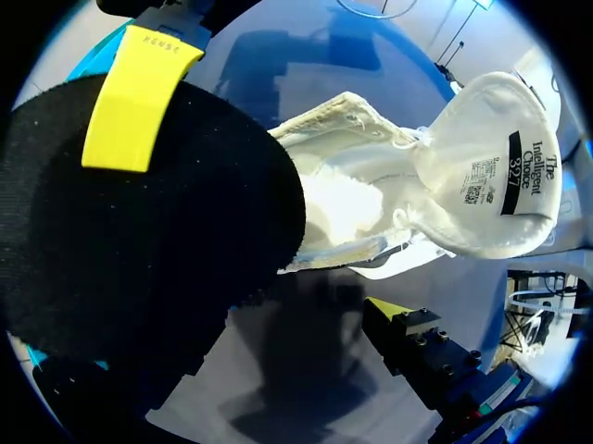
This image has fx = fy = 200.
How far back from the lens is the surface at [225, 379]?
=> 15.2 centimetres
If you measured straight from the surface at [300, 133] to the surface at [225, 379] with a ruler, what would you get?
=> 23.3 centimetres
What distance separates the surface at [383, 102] from the camera?
=> 21.3 centimetres
For this image, determine the depth of the surface at [396, 92].
=> 22.0 centimetres
Let me check the distance from the surface at [289, 286] to the surface at [370, 376].
=> 14.2 centimetres
Tell me if the surface at [289, 286] is nearer to the camera than 30 centimetres.
=> yes
Please identify which of the surface at [300, 133] and the surface at [370, 376] is nearest the camera.
=> the surface at [300, 133]
